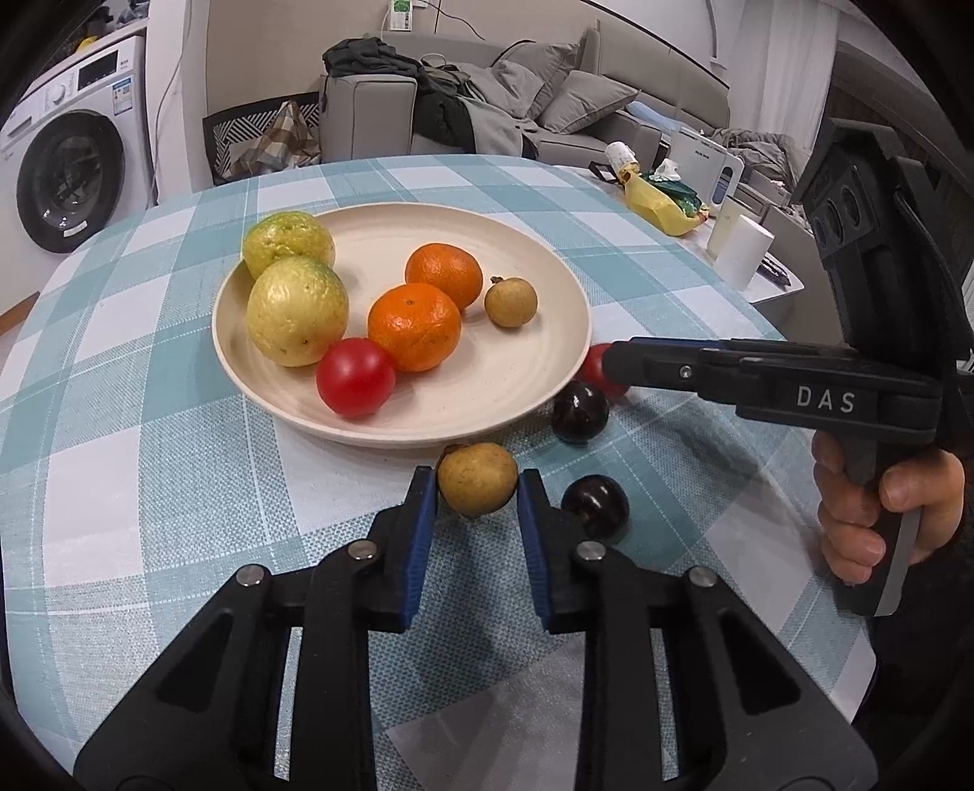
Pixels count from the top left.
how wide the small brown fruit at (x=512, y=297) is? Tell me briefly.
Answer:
Probably around 0.031 metres.
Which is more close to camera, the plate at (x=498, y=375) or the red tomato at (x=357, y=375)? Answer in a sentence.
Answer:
The red tomato is closest.
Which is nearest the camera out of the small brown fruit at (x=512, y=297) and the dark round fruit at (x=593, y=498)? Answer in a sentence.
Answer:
The dark round fruit is closer.
